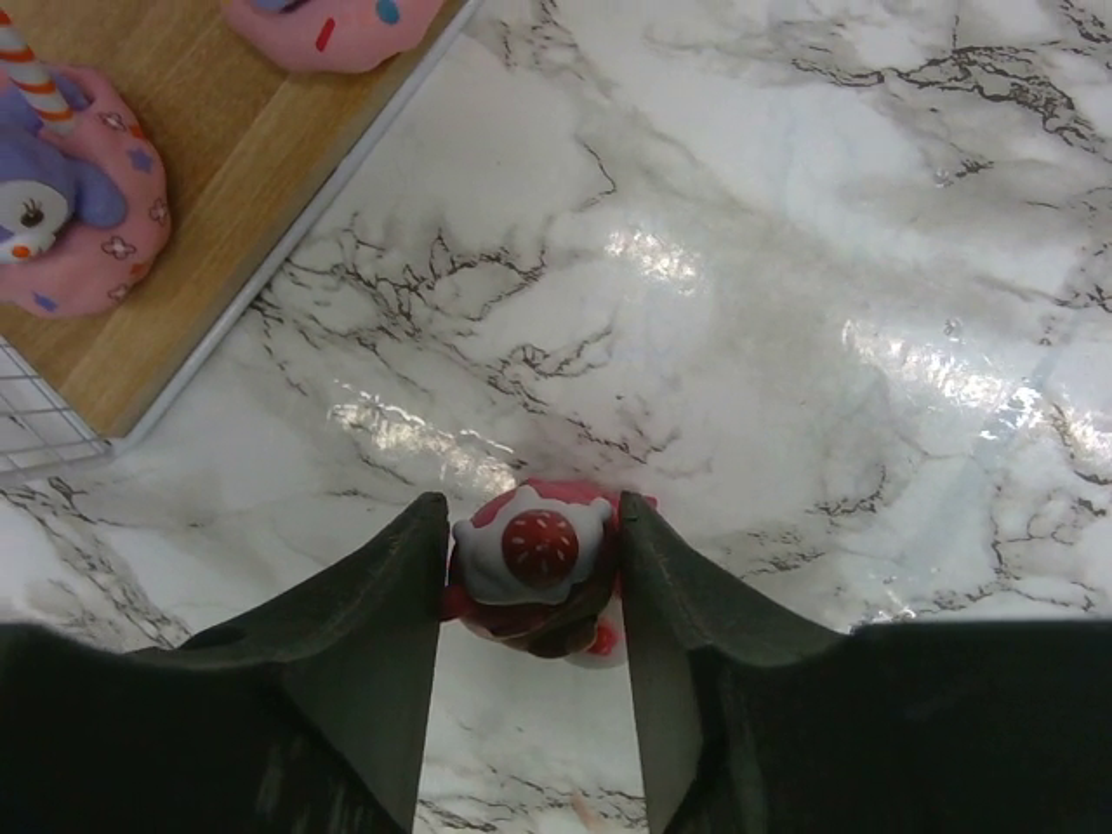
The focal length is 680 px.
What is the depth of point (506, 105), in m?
0.174
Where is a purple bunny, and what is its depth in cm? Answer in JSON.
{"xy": [47, 186], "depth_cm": 14.1}
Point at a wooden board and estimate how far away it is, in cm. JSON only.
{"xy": [249, 134], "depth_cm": 17.4}
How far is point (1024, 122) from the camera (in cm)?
15.4
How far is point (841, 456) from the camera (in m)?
0.170
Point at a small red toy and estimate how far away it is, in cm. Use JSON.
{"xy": [534, 586], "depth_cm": 12.7}
